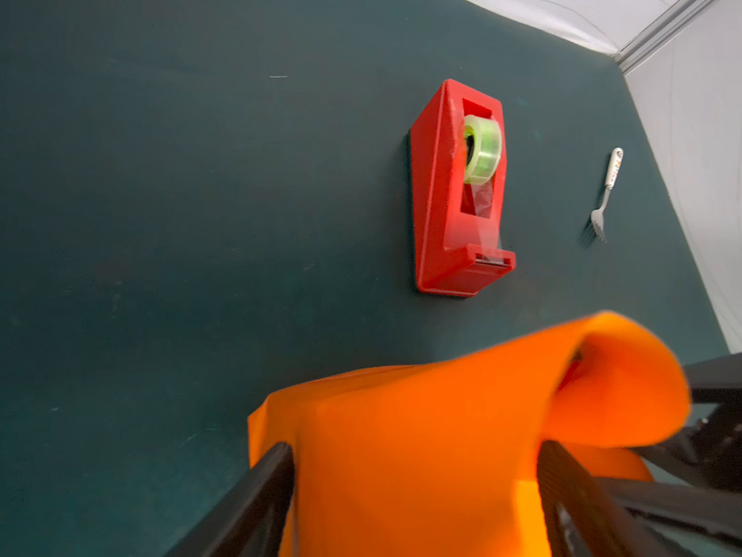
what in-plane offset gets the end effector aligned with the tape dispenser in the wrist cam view 36 mm to the right and 28 mm up
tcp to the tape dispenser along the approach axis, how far approx. 181 mm
